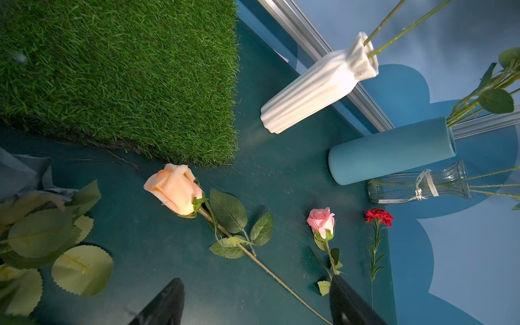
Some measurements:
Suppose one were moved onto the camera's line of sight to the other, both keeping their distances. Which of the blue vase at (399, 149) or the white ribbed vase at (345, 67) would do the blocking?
the white ribbed vase

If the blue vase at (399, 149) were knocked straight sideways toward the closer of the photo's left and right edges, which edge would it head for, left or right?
right

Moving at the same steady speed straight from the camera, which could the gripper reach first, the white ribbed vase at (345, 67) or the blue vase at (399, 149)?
the white ribbed vase

